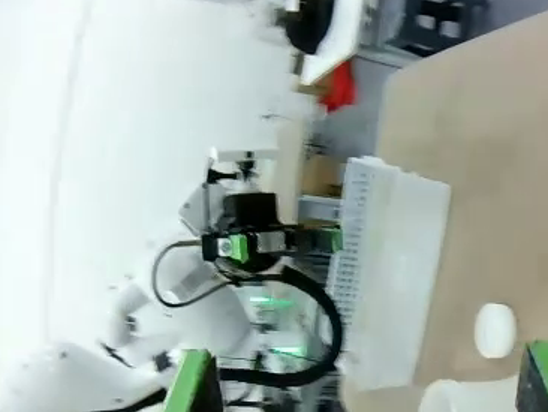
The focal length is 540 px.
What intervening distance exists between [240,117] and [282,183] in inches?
94.70

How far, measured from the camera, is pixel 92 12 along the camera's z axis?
12.562 ft

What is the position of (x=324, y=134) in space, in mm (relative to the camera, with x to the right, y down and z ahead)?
(415, -606, 4535)

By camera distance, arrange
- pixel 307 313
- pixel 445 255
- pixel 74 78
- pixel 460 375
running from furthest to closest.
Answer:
pixel 74 78 > pixel 307 313 > pixel 445 255 > pixel 460 375

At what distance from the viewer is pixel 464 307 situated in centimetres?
56.0

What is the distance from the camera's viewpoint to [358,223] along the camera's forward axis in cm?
81.7

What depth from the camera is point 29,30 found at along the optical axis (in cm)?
375.9

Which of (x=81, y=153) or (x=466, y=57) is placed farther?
(x=81, y=153)

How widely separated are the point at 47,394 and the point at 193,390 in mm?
692

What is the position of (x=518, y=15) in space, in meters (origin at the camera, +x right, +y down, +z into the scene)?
(0.939, -0.756, 1.885)

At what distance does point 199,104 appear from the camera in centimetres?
406.1

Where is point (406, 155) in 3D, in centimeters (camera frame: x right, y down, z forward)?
(19.4, -7.6, 78.2)

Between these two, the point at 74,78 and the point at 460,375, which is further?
the point at 74,78

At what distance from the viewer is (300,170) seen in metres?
1.670

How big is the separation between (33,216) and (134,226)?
804 millimetres

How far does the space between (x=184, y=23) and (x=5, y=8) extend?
146.1cm

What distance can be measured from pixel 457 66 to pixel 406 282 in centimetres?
28.3

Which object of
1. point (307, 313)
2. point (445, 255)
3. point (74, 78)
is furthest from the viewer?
point (74, 78)

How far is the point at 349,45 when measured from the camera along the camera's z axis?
1167 millimetres

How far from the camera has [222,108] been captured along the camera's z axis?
13.447ft

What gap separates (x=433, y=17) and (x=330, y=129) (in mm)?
2301

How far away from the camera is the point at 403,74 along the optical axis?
0.835 meters

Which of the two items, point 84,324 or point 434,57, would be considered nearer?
point 434,57
